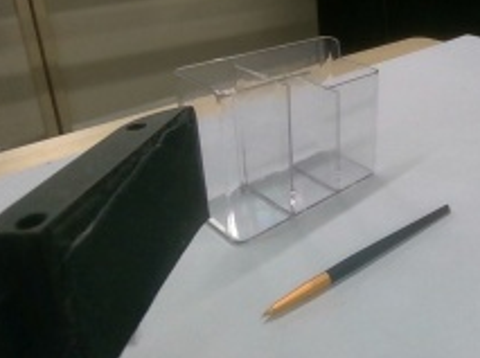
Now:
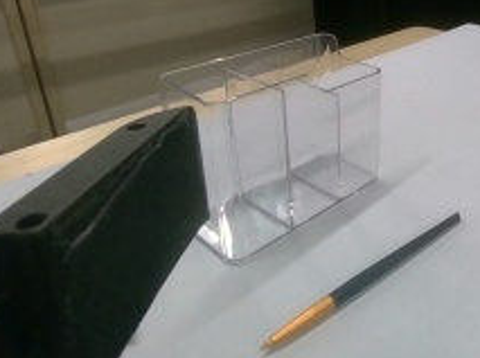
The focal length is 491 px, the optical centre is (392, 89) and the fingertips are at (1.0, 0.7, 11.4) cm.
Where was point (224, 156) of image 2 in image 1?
[231, 149]
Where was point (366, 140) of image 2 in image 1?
[364, 139]
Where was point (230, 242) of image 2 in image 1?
[236, 225]
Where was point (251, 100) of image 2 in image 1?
[258, 95]
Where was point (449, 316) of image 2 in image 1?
[435, 293]
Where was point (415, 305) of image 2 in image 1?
[405, 282]
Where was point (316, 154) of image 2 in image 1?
[317, 150]
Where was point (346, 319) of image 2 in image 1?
[341, 293]
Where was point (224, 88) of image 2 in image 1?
[234, 82]
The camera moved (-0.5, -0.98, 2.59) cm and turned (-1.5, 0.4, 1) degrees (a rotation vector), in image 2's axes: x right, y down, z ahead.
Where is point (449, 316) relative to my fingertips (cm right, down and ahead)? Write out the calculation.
In image 1: (435, 293)
Lens distortion: small
Corrected for the turn = (435, 293) rotated by (1.5, -0.4, -1) degrees = (435, 277)
Parallax in y = 277 − 316 = -39 px
Pixels from centre = 277 − 89 = 188 px
Depth = (focal length × move down − pixels from centre × move ahead) ÷ parallax = (491 × (-0.98) − 188 × 2.59) ÷ (-39) = (-481.18 − 486.92) ÷ (-39) = -968.1 ÷ (-39) = 24.8 cm
Right of the camera = (x − centre x) × depth ÷ focal length = (449 − 392) × 24.8 ÷ 491 = 2.9 cm
Down from the camera = (y − centre y) × depth ÷ focal length = (316 − 89) × 24.8 ÷ 491 = 11.5 cm
Offset = (right, down, depth) − fingertips = (2.9, 11.5, 24.8) − (1.0, 0.7, 11.4) = (1.9, 10.8, 13.4) cm
Between the fingers? no
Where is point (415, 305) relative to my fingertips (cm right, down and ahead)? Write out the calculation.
In image 1: (405, 282)
Lens distortion: small
Corrected for the turn = (405, 282) rotated by (1.5, -0.4, -1) degrees = (405, 267)
Parallax in y = 267 − 305 = -38 px
Pixels from centre = 267 − 89 = 178 px
Depth = (focal length × move down − pixels from centre × move ahead) ÷ parallax = (491 × (-0.98) − 178 × 2.59) ÷ (-38) = (-481.18 − 461.02) ÷ (-38) = -942.2 ÷ (-38) = 24.8 cm
Right of the camera = (x − centre x) × depth ÷ focal length = (415 − 392) × 24.8 ÷ 491 = 1.2 cm
Down from the camera = (y − centre y) × depth ÷ focal length = (305 − 89) × 24.8 ÷ 491 = 10.9 cm
Offset = (right, down, depth) − fingertips = (1.2, 10.9, 24.8) − (1.0, 0.7, 11.4) = (0.2, 10.2, 13.4) cm
Between the fingers? no
